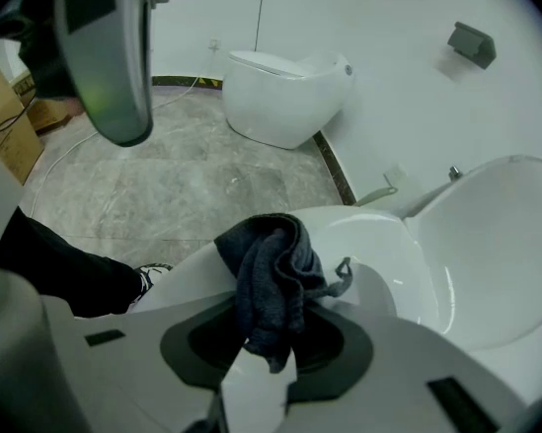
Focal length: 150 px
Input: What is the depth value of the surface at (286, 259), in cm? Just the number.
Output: 9.4
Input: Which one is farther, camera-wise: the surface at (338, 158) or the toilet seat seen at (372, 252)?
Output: surface at (338, 158)
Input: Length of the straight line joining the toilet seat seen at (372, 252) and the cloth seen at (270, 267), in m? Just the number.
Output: 0.194
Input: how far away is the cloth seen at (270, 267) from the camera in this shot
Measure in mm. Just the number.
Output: 90
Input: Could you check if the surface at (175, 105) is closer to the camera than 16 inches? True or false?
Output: false
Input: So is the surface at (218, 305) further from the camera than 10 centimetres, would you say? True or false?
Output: false
